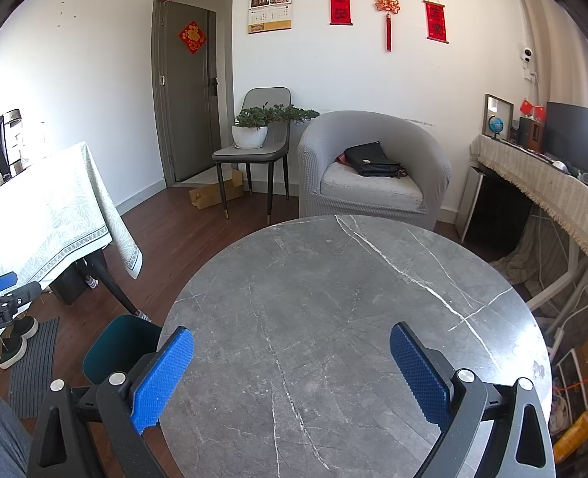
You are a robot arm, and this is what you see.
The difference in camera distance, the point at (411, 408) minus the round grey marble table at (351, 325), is -8.4cm.
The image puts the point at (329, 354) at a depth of 20.8cm.
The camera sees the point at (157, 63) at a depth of 155.5cm.
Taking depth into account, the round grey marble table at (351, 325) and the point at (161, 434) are 69.2cm apart.
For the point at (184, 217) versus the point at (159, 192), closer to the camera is the point at (184, 217).
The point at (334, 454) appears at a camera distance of 12.7cm.
